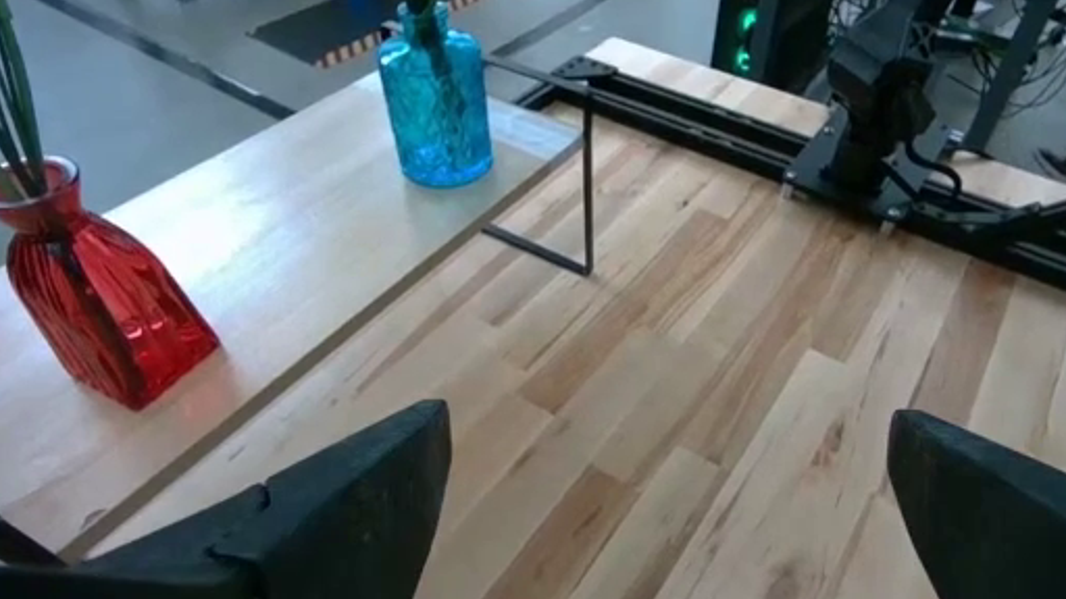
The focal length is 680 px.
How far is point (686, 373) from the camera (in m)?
0.542
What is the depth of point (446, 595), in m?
0.414
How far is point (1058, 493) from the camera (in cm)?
7.7
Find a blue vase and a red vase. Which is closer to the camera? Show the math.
Blue vase: pixel (432, 67), depth ~ 40.8 cm
Red vase: pixel (121, 325), depth ~ 30.6 cm
Comparison: 30.6 < 40.8
Answer: red vase
